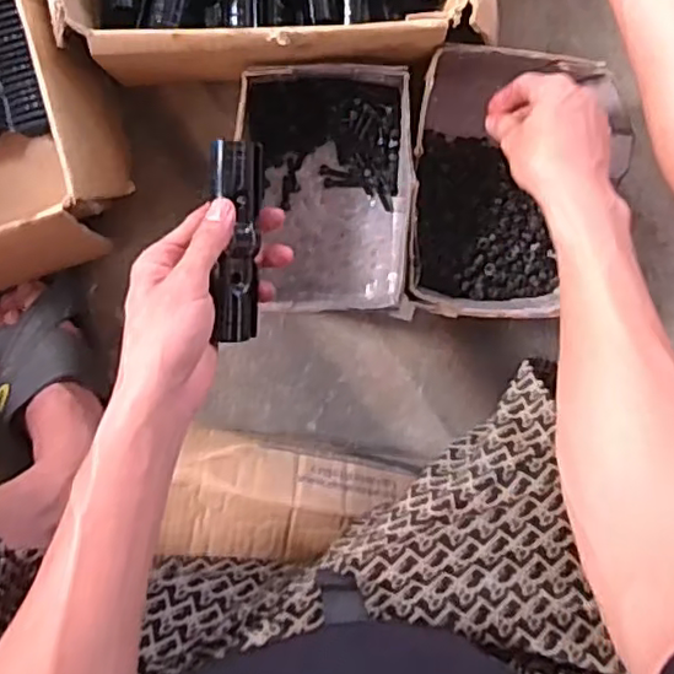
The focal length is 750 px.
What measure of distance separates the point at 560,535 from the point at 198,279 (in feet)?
0.866

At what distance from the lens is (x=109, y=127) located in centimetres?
60.2

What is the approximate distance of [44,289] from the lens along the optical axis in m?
0.645

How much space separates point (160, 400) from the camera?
0.430m

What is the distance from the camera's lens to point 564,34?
648 mm

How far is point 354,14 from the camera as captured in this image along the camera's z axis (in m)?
0.565

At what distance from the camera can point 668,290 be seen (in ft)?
2.297

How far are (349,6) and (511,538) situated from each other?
0.400m

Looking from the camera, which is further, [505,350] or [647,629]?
[505,350]

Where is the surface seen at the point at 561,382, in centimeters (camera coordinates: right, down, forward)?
(13.8, 2.4, 47.7)

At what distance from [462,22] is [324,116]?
16.1cm

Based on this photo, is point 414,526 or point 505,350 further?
point 505,350

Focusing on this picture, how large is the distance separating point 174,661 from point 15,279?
31.9 centimetres

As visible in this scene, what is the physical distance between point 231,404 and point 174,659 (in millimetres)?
255

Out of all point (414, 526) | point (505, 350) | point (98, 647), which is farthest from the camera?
point (505, 350)

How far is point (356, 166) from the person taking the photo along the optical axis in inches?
25.67

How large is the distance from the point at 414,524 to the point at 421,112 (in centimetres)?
29.6

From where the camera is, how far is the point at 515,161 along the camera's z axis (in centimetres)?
53.2

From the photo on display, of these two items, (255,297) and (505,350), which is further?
(505,350)

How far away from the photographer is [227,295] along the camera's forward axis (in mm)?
488

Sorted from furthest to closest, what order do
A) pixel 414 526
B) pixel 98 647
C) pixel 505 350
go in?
pixel 505 350, pixel 414 526, pixel 98 647

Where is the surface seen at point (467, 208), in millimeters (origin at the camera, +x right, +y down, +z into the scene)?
(112, -114, 641)

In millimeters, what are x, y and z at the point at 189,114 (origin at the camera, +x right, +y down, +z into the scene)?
(-134, -201, 646)
